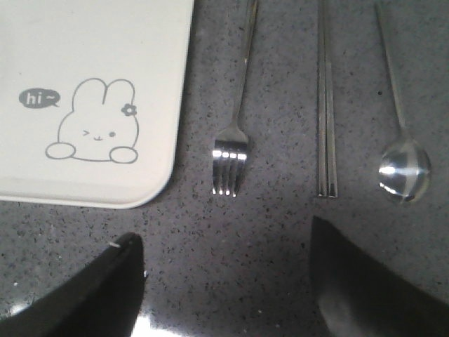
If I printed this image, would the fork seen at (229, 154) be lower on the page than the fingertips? no
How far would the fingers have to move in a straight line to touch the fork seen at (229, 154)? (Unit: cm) 14.5 centimetres
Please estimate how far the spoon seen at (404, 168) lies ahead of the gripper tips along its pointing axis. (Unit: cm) 13.5 centimetres
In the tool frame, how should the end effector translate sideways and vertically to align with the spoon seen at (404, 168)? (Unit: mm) 127 millimetres to the right / 23 millimetres down
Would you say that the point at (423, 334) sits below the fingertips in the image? yes
